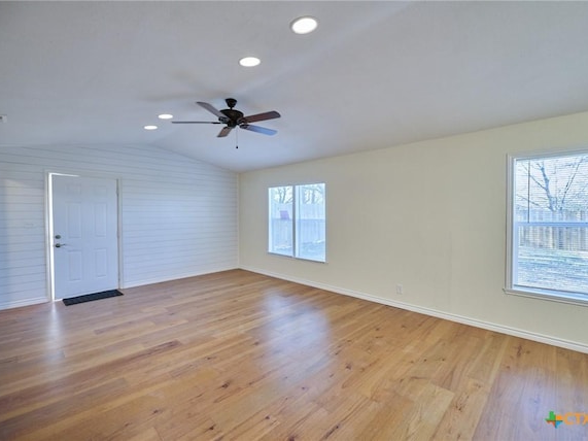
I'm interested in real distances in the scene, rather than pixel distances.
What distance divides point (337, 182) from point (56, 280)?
196 inches

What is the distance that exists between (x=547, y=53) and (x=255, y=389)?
3438 millimetres

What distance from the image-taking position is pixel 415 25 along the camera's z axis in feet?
6.32

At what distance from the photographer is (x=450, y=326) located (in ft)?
11.8

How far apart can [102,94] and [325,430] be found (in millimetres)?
3377

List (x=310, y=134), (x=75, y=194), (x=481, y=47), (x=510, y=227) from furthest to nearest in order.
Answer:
1. (x=75, y=194)
2. (x=310, y=134)
3. (x=510, y=227)
4. (x=481, y=47)

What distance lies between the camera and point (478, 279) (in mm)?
3548

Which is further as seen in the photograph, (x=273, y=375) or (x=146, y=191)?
(x=146, y=191)

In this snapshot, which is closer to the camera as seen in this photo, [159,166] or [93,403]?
[93,403]

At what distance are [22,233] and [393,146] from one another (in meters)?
5.83

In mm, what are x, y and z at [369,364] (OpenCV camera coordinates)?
(724, 1374, 2739)

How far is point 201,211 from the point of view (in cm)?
667

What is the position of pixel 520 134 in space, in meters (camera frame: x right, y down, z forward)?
(2.57, -0.97, 3.18)

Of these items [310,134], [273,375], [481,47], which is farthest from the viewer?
[310,134]

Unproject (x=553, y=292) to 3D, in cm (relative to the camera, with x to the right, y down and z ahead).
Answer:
(286, 79, 307)

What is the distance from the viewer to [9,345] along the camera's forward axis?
10.8 feet

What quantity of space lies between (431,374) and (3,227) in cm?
599

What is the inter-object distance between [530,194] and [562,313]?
4.33ft

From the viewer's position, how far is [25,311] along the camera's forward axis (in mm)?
4366

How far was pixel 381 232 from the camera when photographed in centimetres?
452

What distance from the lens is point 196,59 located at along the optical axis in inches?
89.2

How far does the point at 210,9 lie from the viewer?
1664 mm

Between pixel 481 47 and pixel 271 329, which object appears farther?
pixel 271 329
